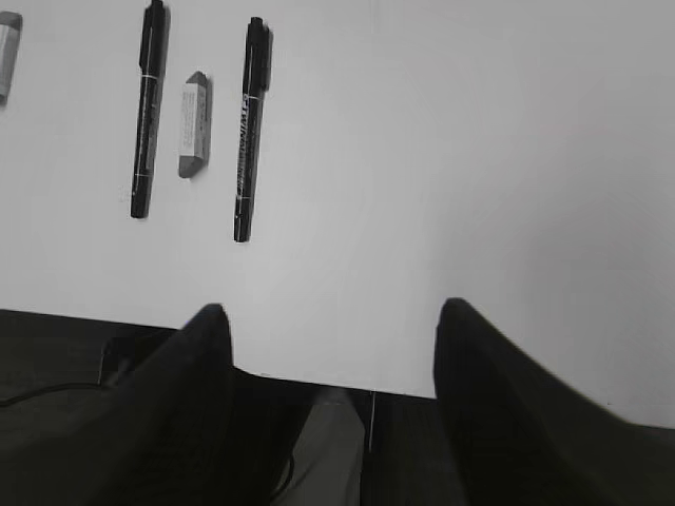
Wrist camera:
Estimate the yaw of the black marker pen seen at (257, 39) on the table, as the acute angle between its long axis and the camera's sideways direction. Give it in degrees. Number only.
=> 86
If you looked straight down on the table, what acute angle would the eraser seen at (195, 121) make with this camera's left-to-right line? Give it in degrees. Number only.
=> 86
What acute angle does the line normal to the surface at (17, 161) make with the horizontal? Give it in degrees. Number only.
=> 90
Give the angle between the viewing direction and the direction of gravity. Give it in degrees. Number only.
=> 8
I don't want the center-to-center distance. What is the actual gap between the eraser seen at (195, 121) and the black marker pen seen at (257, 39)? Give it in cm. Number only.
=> 2
